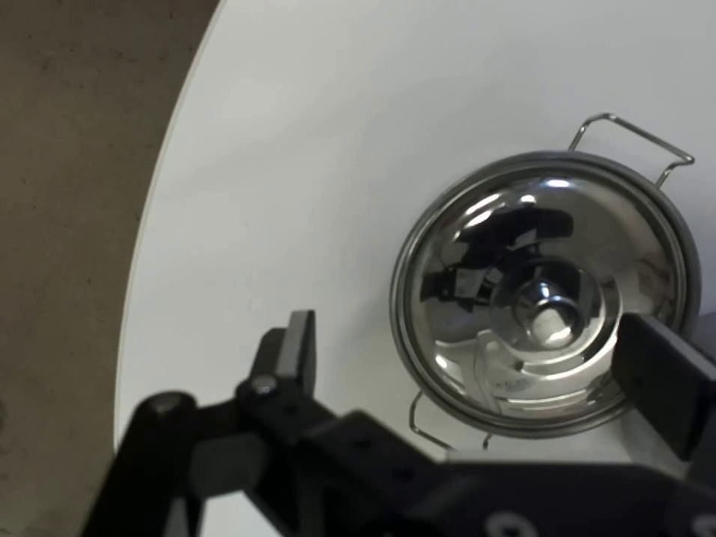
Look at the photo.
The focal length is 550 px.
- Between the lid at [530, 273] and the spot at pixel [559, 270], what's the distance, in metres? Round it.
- Best guess: 0.01 m.
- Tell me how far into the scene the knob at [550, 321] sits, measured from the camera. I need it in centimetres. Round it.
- Looks like 18 cm.
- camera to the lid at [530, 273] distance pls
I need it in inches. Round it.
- Looks like 7 in.
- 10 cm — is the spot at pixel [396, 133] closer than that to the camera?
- no
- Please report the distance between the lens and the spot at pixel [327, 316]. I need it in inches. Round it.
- Somewhere near 9 in.
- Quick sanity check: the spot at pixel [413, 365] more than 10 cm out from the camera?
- yes
